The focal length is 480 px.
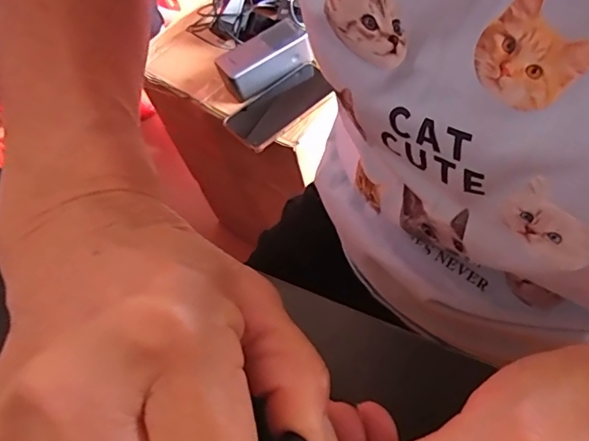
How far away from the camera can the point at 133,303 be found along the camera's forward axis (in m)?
0.124

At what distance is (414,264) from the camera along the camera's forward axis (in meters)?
0.324

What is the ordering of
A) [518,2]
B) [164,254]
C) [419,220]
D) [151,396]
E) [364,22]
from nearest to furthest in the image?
[151,396], [164,254], [518,2], [364,22], [419,220]

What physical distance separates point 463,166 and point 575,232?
0.190ft

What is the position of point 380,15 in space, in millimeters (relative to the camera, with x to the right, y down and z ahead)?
(37, -87, 197)

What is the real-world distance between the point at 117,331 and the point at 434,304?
0.787 ft

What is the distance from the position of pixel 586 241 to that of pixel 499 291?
108 mm

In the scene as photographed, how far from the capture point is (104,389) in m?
0.121

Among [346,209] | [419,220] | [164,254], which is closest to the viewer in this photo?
[164,254]

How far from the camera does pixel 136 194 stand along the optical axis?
7.15 inches

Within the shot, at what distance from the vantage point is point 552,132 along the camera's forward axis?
0.178 m

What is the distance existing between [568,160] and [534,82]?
3.5 cm

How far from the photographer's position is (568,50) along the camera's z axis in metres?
0.163

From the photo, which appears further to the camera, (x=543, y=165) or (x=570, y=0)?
(x=543, y=165)

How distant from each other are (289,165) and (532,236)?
603mm

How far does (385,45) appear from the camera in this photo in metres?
0.204

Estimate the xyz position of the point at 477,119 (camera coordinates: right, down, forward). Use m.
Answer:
(0.079, -0.044, 0.196)

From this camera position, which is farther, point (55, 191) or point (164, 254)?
point (55, 191)

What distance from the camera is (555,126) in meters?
0.177

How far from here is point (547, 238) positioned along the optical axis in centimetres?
21.1

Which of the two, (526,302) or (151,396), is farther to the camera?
(526,302)

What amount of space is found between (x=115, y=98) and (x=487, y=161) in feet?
0.528

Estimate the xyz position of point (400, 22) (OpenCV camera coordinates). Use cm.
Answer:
(4.5, -8.3, 19.4)
